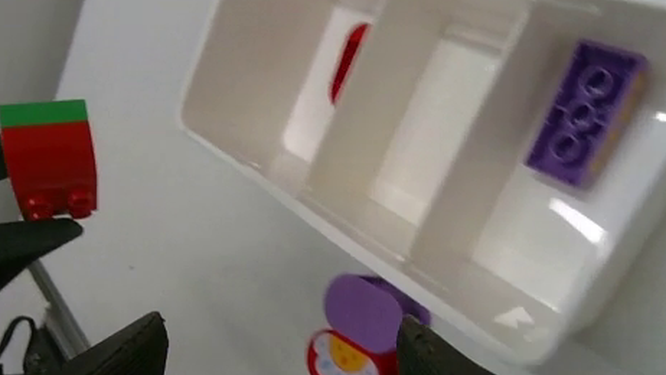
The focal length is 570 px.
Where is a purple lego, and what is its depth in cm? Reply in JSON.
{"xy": [603, 82], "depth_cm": 26.4}
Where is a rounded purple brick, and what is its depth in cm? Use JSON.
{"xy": [366, 309], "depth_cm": 34.6}
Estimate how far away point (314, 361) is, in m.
0.37
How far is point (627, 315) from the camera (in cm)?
27.5
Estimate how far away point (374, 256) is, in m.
0.27
